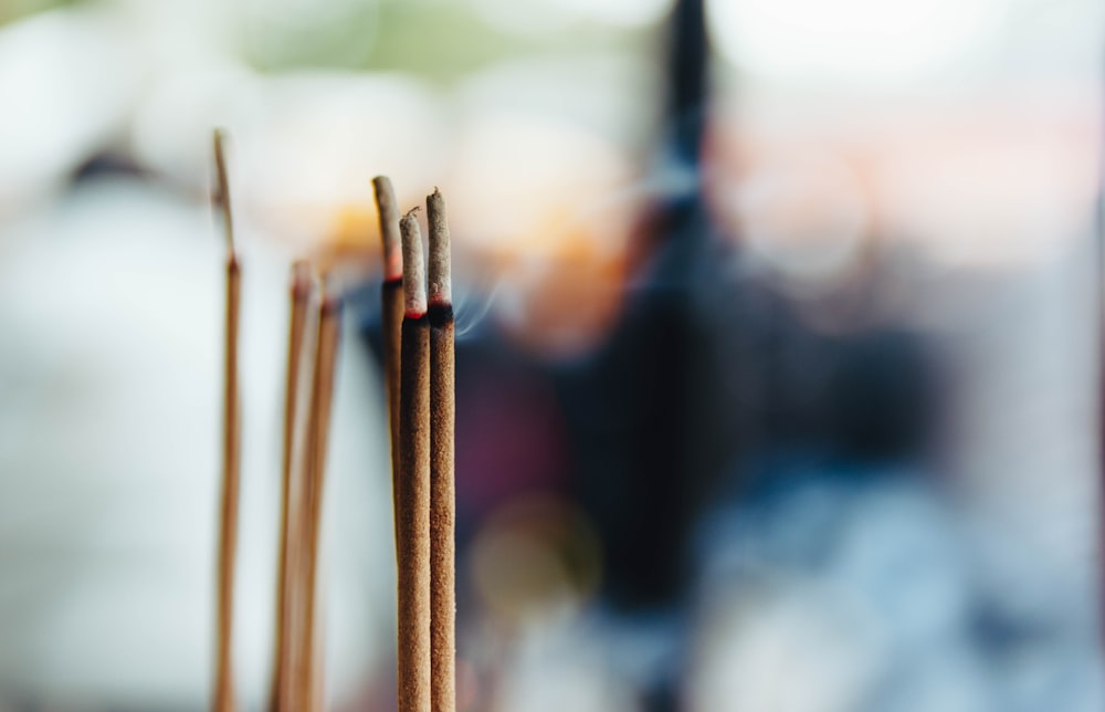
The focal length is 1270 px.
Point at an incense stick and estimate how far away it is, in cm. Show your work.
Location: (392, 312)
Opposite edges: (389, 179), (396, 544)
Size in pixels = √((396 − 389)² + (544 − 179)²) = 365 px
Physical size ≈ 5.6 cm
Depth = focal length × physical size / size in pixels = 1270 × 5.6 / 365 = 19.5 cm
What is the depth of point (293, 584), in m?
0.233
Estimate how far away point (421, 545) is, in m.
0.171
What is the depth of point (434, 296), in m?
0.169
